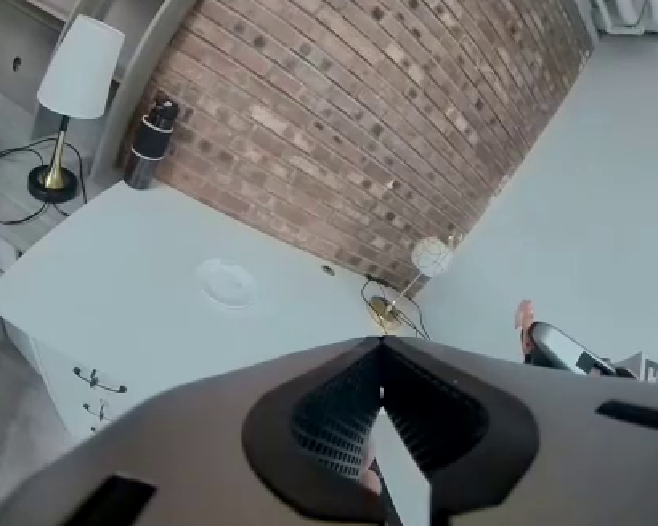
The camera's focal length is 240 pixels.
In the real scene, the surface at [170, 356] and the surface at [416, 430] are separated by 436 mm, point to point.
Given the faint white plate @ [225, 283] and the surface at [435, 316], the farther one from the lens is the surface at [435, 316].
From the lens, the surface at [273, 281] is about 718 mm away.
